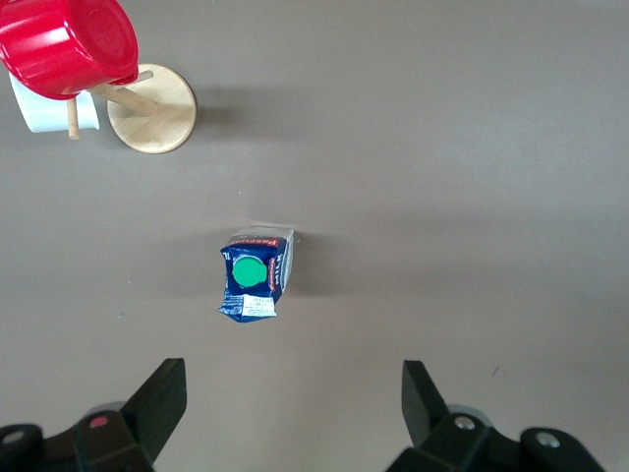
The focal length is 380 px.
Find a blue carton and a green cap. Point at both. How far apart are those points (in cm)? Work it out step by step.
Blue carton: at (258, 253), depth: about 41.1 cm
Green cap: at (250, 269), depth: about 40.2 cm
Difference across the image: about 1.9 cm
Depth difference = 41.1 - 40.2 = 0.9 cm
Total distance = sqrt(difference across the image^2 + depth difference^2) = sqrt(1.9^2 + 0.9^2) = 2.1 cm
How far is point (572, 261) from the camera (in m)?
0.615
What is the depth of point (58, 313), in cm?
60.4
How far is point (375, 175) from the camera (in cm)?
58.5
